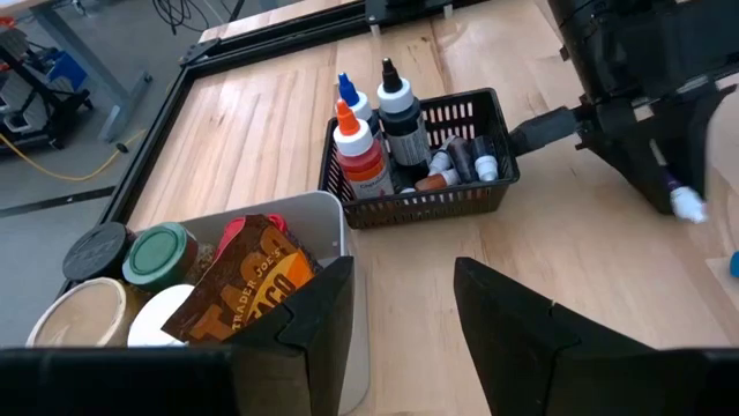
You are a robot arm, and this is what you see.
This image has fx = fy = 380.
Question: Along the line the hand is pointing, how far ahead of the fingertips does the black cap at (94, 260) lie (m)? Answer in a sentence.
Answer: Depth-wise, along the approach, the black cap at (94, 260) lies in front of the fingers by 0.111m.

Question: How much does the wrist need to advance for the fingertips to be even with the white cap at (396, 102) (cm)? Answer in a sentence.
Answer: Counting only the direction the gripper points, the white cap at (396, 102) is ahead of the jaw tips by 19.7cm.

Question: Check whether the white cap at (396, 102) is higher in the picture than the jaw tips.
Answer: Yes.

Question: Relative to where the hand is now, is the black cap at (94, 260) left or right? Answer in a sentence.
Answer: Measured against the claw, the black cap at (94, 260) lies left.

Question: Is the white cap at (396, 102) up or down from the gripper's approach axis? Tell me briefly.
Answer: You'd move up.

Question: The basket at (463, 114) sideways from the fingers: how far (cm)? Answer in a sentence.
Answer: The arm's lateral step to align the jaws with the basket at (463, 114) is 7.1cm right.

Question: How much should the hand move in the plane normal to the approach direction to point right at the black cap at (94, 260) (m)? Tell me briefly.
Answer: You'd move 0.186m left and 0.053m down.

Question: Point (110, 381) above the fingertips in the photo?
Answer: No.

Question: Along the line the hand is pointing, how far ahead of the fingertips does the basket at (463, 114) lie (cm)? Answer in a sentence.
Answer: The forward distance from the fingertips along the tool axis to the basket at (463, 114) is 25.1cm.

